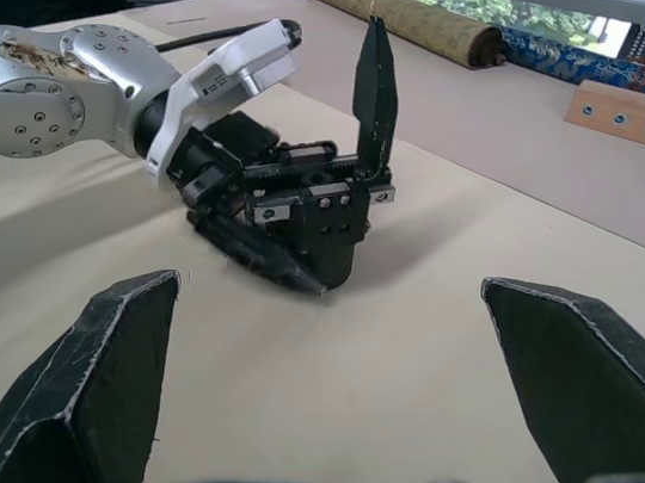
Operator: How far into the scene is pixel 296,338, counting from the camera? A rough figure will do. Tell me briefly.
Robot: The range from the camera to pixel 296,338 is 23cm.
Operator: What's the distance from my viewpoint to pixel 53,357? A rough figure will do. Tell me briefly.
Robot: The depth of pixel 53,357 is 6cm.
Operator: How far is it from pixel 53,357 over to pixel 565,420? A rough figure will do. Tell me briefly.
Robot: distance from pixel 53,357 to pixel 565,420 is roughly 8cm
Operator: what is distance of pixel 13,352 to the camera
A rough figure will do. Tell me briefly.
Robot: Pixel 13,352 has a depth from the camera of 21cm.
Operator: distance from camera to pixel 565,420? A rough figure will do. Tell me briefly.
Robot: Relative to the camera, pixel 565,420 sits at a depth of 8cm.
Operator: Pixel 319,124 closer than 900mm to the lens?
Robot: yes
